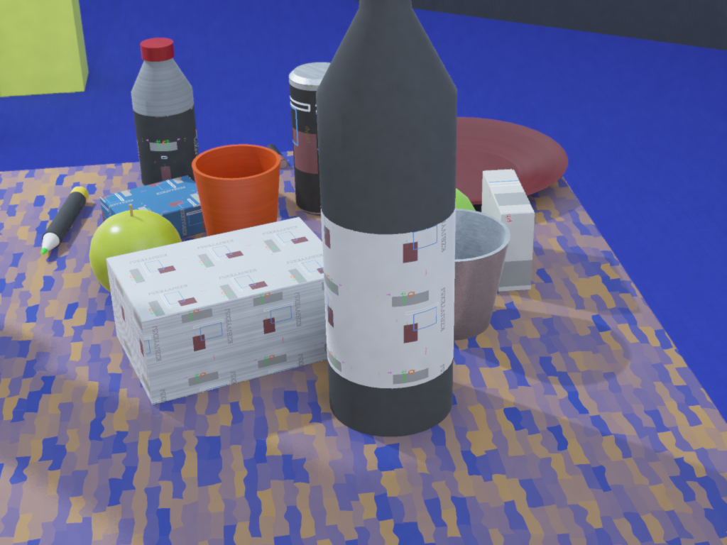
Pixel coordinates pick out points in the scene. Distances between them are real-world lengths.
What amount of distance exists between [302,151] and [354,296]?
0.347m

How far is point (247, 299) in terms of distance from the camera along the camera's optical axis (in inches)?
33.88

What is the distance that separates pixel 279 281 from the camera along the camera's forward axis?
87.8 cm

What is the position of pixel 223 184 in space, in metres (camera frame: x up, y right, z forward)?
(0.070, -0.112, 0.969)

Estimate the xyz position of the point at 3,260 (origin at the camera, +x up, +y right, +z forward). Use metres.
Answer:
(0.010, -0.317, 1.068)

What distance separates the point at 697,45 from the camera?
435.0cm

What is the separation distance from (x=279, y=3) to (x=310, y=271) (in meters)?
4.212

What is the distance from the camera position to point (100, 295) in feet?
3.310

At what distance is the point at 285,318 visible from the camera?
88.1 cm

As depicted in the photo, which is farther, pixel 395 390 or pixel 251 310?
pixel 251 310

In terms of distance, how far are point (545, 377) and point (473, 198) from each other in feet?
0.988

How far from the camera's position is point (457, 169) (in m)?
1.209

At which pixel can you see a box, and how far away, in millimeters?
(221, 308), 855 millimeters

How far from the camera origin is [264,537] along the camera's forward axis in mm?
741

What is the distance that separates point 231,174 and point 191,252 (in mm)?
135

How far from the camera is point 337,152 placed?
74.1 cm

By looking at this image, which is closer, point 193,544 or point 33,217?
point 193,544

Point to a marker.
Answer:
(64, 218)

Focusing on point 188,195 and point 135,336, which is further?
point 188,195
